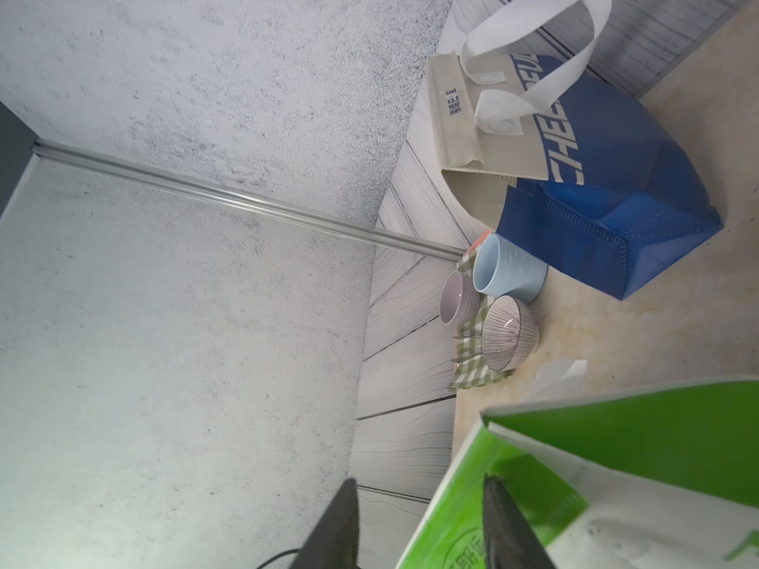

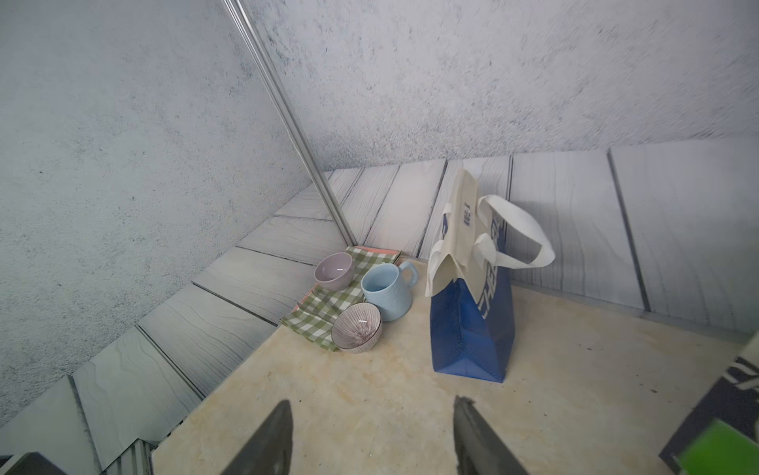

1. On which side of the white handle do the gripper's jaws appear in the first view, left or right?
left
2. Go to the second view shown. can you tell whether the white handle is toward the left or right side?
right
